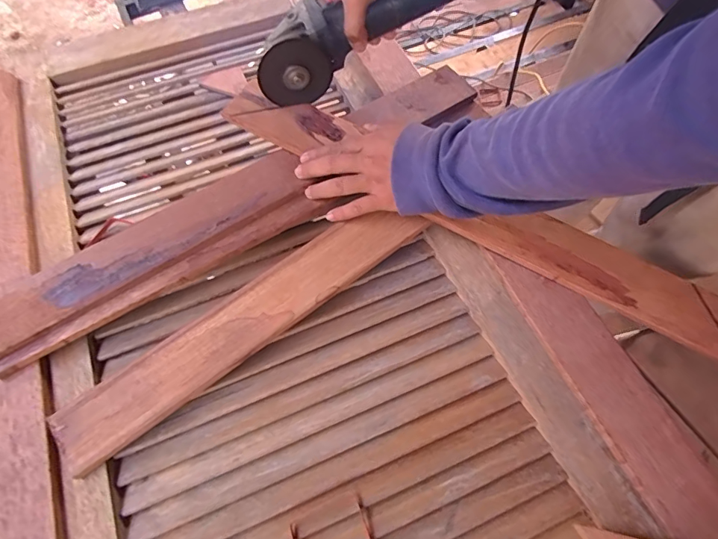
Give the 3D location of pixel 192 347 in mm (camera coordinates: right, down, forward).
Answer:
(-165, 77, 428)

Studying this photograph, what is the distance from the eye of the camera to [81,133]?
599mm

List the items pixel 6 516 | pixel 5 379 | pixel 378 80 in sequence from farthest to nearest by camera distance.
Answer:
pixel 378 80, pixel 5 379, pixel 6 516

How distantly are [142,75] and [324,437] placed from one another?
1.927 feet

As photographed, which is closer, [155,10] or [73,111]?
[73,111]

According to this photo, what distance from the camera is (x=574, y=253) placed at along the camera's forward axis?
458 mm

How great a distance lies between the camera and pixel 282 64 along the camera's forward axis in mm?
476

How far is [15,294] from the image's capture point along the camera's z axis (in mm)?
430

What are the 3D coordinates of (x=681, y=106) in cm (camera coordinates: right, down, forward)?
(15.6, -7.9, 20.9)

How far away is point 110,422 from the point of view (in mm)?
395

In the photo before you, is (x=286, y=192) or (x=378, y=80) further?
(x=378, y=80)

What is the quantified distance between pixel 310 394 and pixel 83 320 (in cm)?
23.6

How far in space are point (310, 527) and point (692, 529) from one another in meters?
0.314

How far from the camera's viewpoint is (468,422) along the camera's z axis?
0.419 metres

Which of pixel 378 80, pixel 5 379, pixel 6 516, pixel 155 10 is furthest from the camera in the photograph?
pixel 155 10

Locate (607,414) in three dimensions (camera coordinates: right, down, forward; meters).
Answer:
(0.227, 0.133, 0.396)

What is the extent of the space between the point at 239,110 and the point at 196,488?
0.407 metres

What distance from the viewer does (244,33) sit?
683mm

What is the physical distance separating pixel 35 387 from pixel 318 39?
45.7 cm

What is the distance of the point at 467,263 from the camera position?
18.90 inches

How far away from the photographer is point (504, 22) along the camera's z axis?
2004 mm

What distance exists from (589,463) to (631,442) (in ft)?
0.135

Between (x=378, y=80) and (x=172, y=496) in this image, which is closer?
(x=172, y=496)
